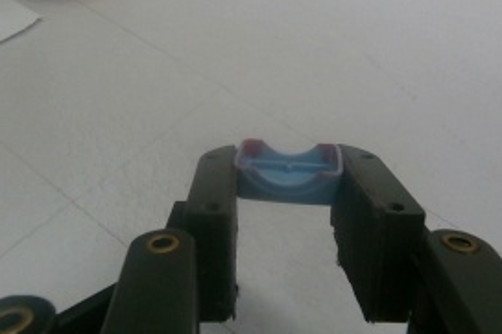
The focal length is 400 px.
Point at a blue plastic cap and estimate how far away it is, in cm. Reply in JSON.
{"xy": [288, 172], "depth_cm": 8.6}
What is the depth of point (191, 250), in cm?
6.6
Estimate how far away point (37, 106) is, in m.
0.177
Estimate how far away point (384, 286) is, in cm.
7.3
